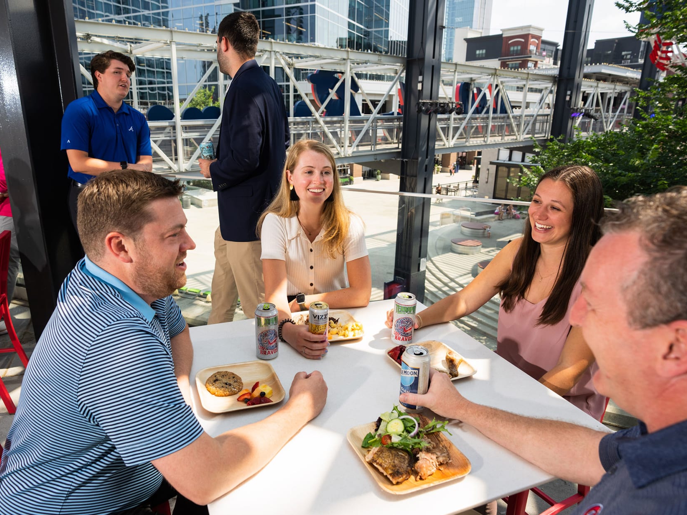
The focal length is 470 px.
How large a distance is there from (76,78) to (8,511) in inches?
107

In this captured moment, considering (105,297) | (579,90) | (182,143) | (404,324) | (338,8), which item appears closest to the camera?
(105,297)

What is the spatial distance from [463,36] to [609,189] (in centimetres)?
5896

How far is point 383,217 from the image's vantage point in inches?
146

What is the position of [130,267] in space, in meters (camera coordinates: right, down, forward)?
(-0.53, 0.02, 1.11)

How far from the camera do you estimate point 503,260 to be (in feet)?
7.01

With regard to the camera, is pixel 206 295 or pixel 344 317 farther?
pixel 206 295

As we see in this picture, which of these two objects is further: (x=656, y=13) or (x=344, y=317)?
(x=656, y=13)

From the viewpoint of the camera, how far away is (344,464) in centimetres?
115

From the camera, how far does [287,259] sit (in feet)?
7.90

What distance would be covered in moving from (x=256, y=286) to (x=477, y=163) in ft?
106

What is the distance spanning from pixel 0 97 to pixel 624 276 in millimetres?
3295

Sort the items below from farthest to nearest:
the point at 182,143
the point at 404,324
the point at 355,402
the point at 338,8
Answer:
the point at 338,8 > the point at 182,143 > the point at 404,324 > the point at 355,402

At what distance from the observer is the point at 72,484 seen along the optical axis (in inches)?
41.0

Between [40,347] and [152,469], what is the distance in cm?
45

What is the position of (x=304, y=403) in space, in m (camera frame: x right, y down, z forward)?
(-0.11, 0.41, 1.30)

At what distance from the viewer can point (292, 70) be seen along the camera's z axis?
11409 mm

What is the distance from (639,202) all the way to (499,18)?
55.8 feet

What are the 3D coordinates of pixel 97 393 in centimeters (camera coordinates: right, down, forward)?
(-51, 28, 93)

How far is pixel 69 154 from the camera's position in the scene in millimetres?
2646

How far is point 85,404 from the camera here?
945 mm

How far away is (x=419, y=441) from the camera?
45.4 inches

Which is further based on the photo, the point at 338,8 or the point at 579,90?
the point at 338,8
